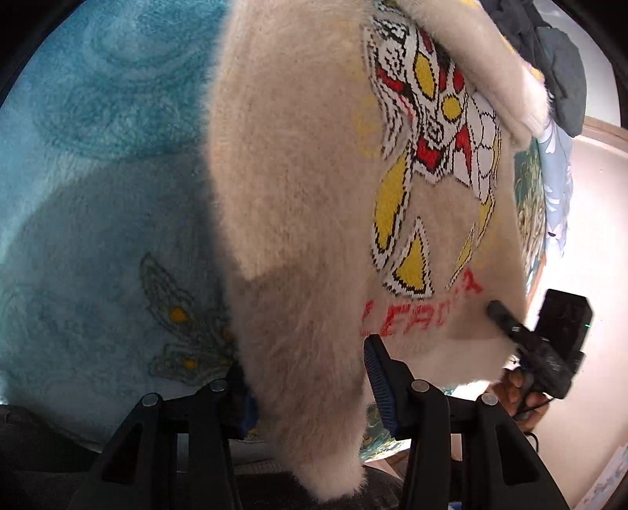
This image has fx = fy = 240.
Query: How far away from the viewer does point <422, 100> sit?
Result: 11.2 cm
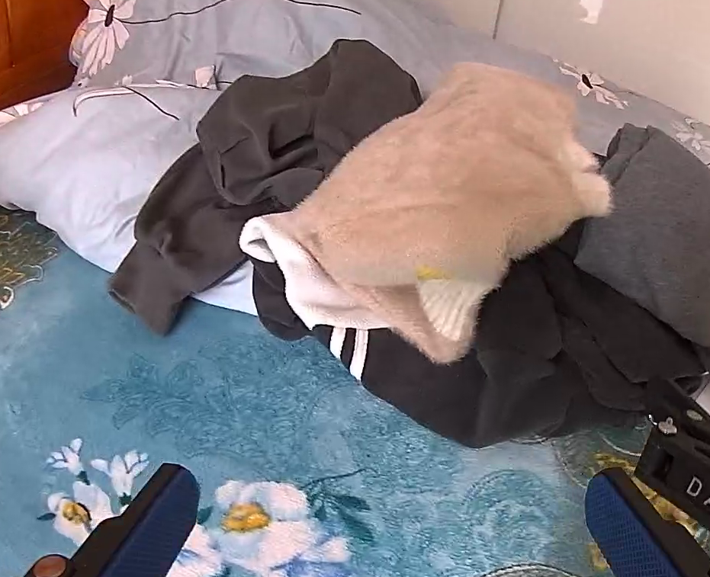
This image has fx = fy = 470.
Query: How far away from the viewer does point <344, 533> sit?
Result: 25.8 cm
